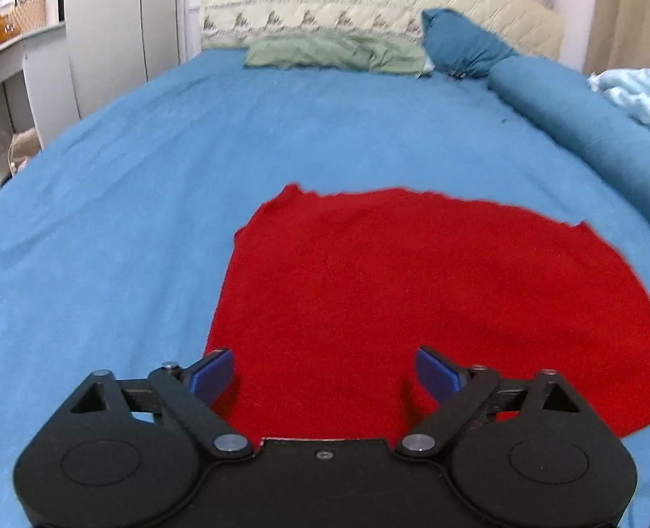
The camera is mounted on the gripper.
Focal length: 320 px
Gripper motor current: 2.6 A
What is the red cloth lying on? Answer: The red cloth is lying on the bed.
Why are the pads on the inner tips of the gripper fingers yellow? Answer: They're not yellow; they're blue.
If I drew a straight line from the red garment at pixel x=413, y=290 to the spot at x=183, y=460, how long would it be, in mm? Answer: approx 193 mm
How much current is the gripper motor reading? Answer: The gripper motor current reads 2.6 A.
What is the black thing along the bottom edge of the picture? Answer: The robot's or hand-held gripper
